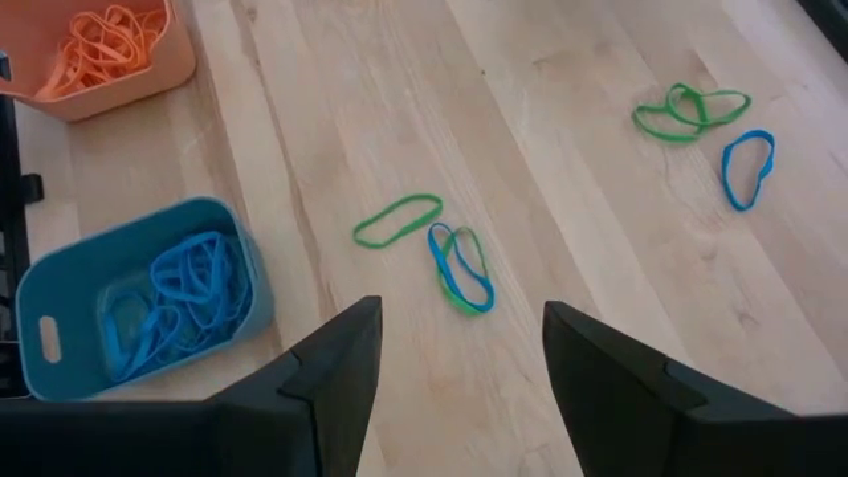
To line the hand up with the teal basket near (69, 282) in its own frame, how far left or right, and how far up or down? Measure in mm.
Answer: 268 left; 81 down
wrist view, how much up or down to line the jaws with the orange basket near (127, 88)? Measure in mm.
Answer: 51 up
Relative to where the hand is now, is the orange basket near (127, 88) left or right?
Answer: left
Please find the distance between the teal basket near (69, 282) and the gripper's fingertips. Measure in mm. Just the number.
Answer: 334
